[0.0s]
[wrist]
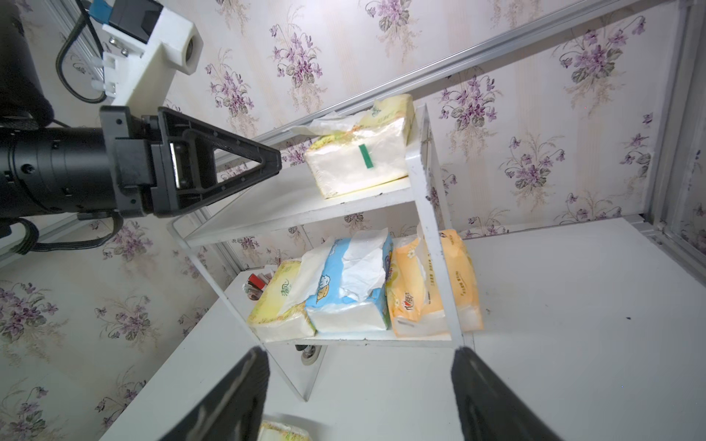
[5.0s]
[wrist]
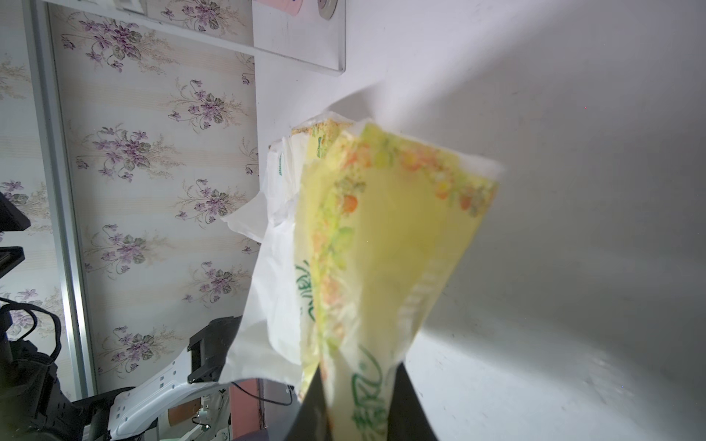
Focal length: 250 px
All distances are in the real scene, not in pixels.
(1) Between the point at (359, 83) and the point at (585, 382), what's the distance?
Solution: 22.8 cm.
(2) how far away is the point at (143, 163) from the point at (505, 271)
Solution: 76.6 cm.
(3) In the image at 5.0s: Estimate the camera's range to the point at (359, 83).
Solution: 21.9 cm.
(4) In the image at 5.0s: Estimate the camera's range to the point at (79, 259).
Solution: 54.0 cm.
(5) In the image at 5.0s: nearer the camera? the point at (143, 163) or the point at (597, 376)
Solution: The point at (597, 376).
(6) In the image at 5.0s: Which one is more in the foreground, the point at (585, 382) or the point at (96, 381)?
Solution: The point at (585, 382).
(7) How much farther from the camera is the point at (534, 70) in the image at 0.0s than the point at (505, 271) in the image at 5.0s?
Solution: 37.8 cm.
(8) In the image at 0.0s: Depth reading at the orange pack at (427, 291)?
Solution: 27.4 cm.
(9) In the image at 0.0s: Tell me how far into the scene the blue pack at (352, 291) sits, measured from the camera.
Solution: 30.1 cm.
